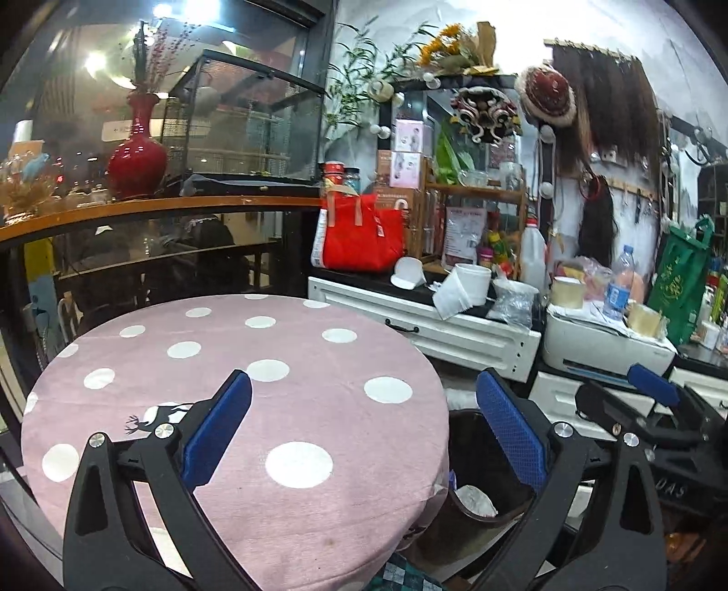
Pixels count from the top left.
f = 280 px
- depth of the spot at (322,180)
(Unit: mm)
= 1100
- closest to cam between the spot at (262,172) and the spot at (179,280)?
= spot at (262,172)
- Check which of the spot at (359,473) and the spot at (285,292) is farther from the camera.
= spot at (285,292)
- Taking depth into account, what's the distance between the spot at (322,180) and the spot at (359,473) in mm?
= 1092
